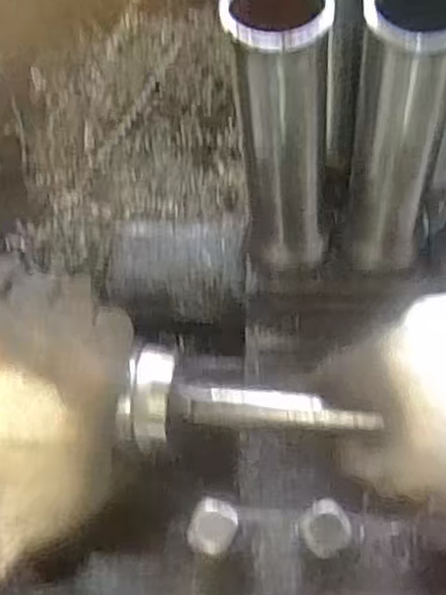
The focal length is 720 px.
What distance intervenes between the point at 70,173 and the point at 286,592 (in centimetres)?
99.4

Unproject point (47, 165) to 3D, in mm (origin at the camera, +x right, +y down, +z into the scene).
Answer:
(-287, -218, 1209)

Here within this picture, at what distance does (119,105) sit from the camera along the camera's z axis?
1181mm

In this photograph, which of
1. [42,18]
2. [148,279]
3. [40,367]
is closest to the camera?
[40,367]

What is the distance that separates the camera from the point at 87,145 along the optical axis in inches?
46.82

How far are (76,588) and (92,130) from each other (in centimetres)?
85.7

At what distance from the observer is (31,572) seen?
491 mm

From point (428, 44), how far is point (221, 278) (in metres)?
0.252

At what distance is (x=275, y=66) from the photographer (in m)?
0.341

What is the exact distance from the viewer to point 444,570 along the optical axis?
0.901 feet

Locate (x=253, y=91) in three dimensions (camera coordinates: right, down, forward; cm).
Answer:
(1.5, -10.1, 35.3)

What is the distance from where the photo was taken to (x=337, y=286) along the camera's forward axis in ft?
1.538

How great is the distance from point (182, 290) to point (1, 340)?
0.777 feet

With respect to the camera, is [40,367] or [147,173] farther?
[147,173]

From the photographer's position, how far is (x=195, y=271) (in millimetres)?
540

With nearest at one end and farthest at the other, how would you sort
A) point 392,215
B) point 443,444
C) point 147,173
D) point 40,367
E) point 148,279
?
1. point 443,444
2. point 40,367
3. point 392,215
4. point 148,279
5. point 147,173

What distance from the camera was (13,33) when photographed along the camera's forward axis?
185.8 centimetres

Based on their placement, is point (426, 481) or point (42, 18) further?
point (42, 18)

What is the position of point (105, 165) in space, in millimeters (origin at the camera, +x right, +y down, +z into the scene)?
(-185, -211, 1160)

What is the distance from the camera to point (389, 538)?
0.937 feet

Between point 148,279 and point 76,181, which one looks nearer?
point 148,279

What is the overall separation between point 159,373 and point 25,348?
0.068 metres

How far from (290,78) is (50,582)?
1.183ft
